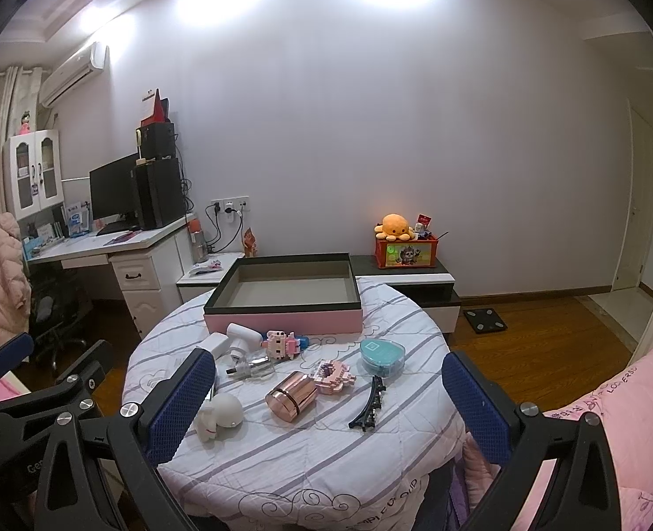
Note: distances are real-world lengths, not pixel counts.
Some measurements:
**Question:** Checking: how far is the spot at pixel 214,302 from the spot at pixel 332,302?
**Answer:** roughly 24.0 centimetres

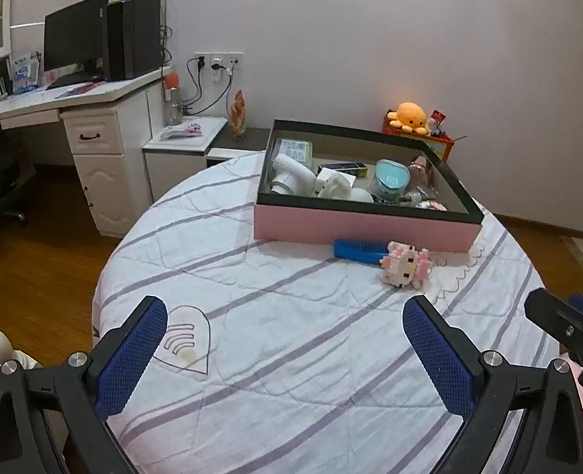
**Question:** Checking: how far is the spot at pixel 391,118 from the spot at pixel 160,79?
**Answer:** roughly 111.3 centimetres

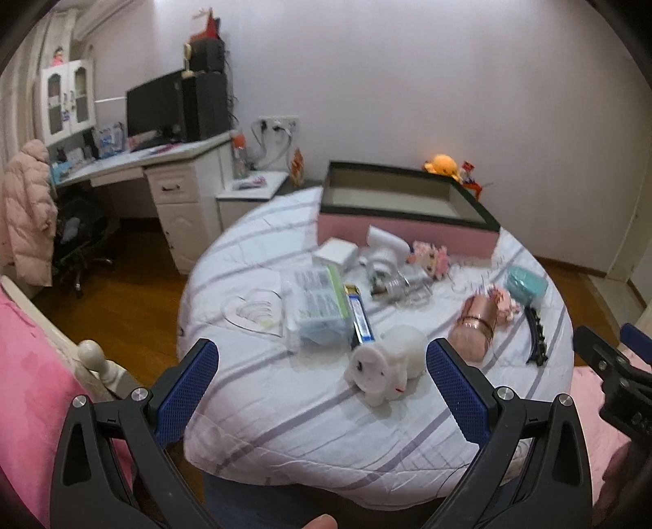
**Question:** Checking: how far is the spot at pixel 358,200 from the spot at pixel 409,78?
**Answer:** roughly 114.3 centimetres

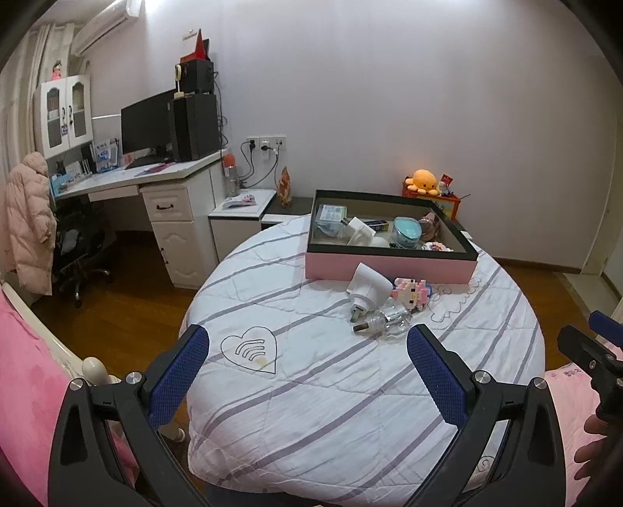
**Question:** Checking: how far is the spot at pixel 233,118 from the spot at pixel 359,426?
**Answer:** roughly 157.4 centimetres

